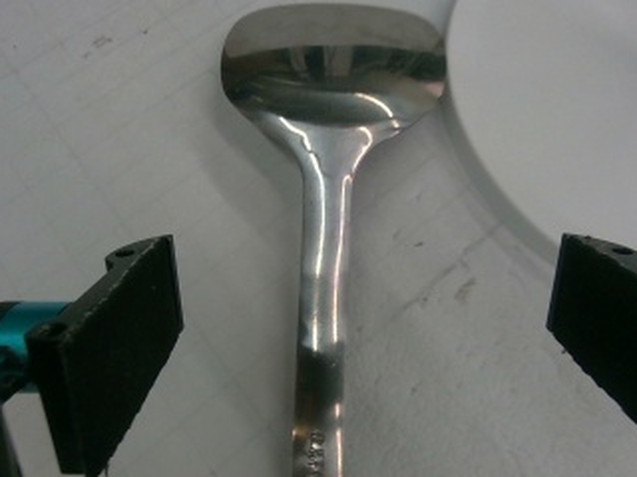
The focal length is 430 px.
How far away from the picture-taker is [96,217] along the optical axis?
0.584 feet

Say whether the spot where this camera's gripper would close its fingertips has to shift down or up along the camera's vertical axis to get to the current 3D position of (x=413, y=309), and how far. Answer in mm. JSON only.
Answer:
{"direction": "down", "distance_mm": 21}

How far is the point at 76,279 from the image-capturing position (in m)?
0.171

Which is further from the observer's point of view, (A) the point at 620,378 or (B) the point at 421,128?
(B) the point at 421,128

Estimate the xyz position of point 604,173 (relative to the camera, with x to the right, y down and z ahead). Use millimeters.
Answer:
(111, -25, 167)

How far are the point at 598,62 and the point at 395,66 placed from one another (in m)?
0.087

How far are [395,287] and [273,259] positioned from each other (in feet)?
0.160

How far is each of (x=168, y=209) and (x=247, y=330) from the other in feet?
0.199

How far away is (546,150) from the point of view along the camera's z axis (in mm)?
170

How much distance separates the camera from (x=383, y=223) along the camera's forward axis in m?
0.175

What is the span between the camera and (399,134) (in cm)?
18.7

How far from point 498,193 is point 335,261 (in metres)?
0.069

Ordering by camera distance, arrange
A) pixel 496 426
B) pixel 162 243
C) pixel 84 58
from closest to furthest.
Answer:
pixel 162 243
pixel 496 426
pixel 84 58

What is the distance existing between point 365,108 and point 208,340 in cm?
10.8

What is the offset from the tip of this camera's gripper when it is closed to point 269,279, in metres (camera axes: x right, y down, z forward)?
(-0.028, 0.010, 0.057)

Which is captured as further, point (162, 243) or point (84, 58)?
point (84, 58)

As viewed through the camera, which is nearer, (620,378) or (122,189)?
(620,378)

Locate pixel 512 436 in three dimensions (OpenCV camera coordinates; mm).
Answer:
(68, 70, 152)

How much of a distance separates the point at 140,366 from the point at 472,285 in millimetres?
127

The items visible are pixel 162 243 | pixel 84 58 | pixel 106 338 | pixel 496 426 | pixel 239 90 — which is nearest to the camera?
pixel 106 338

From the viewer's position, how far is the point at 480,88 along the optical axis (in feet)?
0.587

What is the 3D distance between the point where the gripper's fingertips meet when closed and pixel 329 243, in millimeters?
52

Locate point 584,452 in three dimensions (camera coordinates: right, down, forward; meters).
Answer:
(0.093, 0.075, 0.150)

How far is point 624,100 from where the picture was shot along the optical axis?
176mm

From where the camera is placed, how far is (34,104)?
0.195m

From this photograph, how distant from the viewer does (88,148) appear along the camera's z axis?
0.188m

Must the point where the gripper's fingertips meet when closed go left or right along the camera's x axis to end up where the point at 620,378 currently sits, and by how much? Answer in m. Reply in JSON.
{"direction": "right", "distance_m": 0.048}
